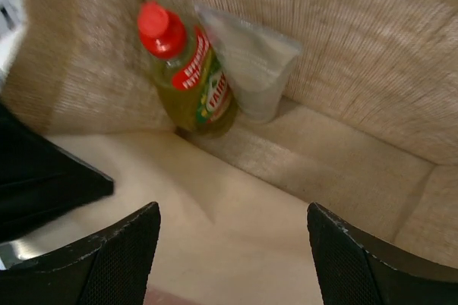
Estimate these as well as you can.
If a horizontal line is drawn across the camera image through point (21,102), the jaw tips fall below it.
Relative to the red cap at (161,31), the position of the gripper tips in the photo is lower.
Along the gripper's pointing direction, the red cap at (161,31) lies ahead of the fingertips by 10.0 centimeters.
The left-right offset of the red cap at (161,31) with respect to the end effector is 4.4 centimeters to the left.
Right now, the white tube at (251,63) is 12.4 centimeters from the gripper tips.
